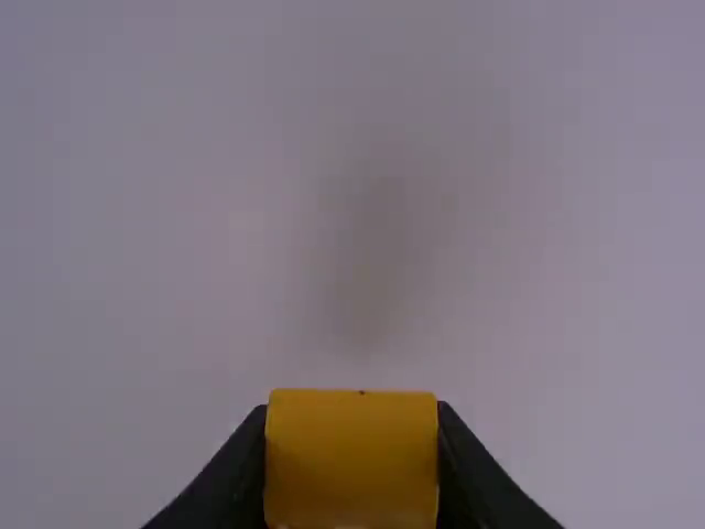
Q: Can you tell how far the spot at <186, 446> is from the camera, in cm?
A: 18.8 cm.
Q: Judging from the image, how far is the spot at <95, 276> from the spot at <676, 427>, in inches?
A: 9.9 in.
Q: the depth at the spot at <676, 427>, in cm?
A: 18.3 cm.
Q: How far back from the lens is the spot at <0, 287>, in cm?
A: 17.5 cm.
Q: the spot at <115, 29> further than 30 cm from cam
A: No.
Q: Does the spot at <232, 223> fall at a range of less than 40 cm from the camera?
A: Yes.
